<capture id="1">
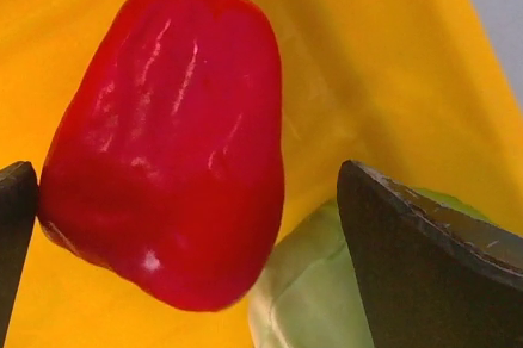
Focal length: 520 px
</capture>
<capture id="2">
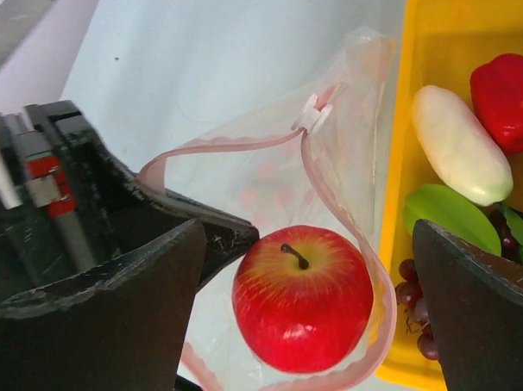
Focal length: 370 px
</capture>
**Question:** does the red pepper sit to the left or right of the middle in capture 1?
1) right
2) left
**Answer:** 2)

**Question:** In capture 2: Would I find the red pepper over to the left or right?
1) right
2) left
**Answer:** 1)

